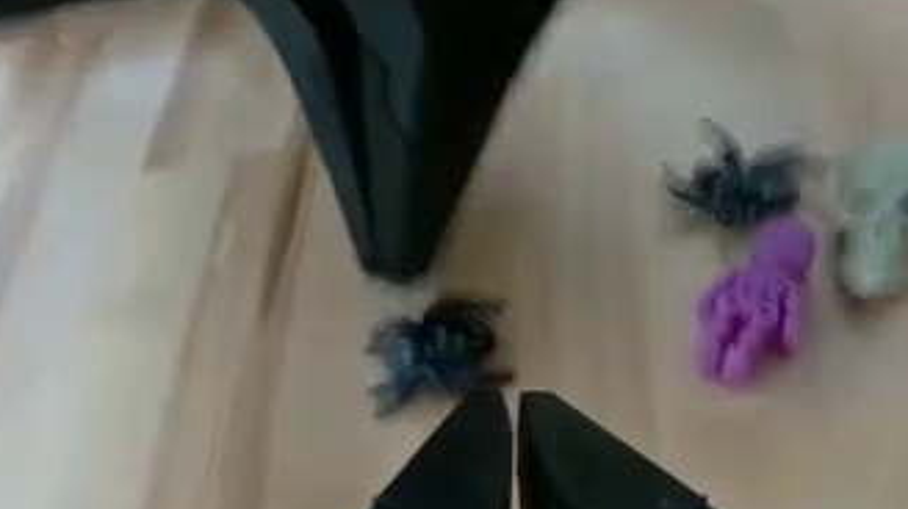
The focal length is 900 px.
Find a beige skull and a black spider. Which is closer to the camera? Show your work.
Beige skull: at (890, 208), depth ≈ 16.0 cm
Black spider: at (433, 344), depth ≈ 18.2 cm
Comparison: 16.0 < 18.2
Answer: beige skull
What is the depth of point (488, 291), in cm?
19.0
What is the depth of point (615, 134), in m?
0.209
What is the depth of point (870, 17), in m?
0.212
